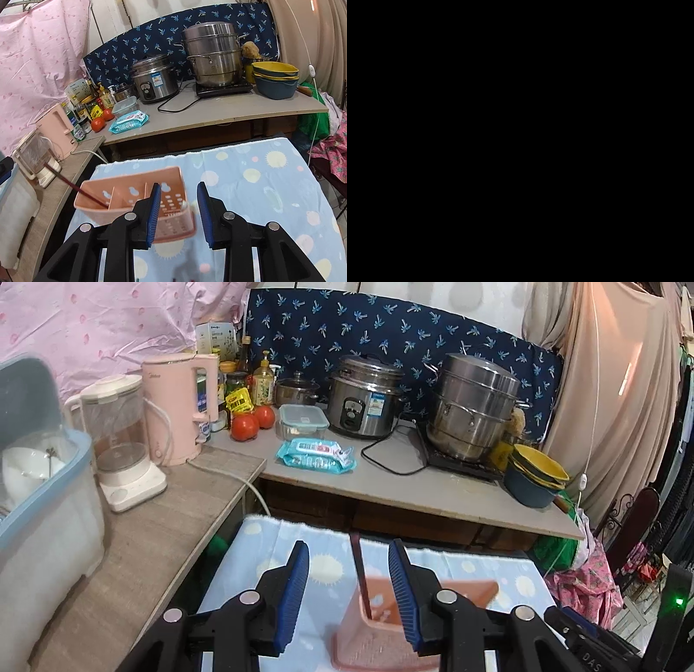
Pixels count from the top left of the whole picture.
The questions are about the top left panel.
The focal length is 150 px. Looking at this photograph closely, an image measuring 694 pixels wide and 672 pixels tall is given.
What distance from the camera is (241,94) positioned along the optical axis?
66.2cm

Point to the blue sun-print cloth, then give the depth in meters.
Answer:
[262, 205], 0.255 meters

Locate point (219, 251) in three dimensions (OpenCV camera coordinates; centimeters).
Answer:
(8.3, 19.8, 21.0)

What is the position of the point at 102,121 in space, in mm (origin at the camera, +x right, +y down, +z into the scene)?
(-405, -116, 790)

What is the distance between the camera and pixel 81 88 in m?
0.984

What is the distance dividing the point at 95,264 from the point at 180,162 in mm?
388

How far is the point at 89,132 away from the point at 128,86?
0.423m

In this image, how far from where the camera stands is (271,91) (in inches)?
21.09

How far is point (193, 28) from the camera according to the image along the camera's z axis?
0.538 metres

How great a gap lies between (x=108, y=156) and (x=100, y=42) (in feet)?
3.237

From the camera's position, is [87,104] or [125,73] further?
[125,73]

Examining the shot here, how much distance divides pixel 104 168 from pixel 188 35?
2.221 ft

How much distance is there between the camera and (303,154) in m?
0.627

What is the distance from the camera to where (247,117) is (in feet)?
1.663

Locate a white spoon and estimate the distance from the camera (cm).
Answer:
(185, 204), 20.6 cm

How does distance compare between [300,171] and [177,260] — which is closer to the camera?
[177,260]

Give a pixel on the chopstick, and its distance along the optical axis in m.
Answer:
(78, 189), 0.221 m

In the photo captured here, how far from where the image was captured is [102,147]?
0.661 m

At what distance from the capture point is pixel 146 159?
481 mm

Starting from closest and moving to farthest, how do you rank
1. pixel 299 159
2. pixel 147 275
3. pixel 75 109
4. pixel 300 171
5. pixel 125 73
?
pixel 147 275 → pixel 300 171 → pixel 299 159 → pixel 75 109 → pixel 125 73

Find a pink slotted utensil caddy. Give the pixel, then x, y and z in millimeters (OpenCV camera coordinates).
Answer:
(129,193), at (-82, 95, 257)
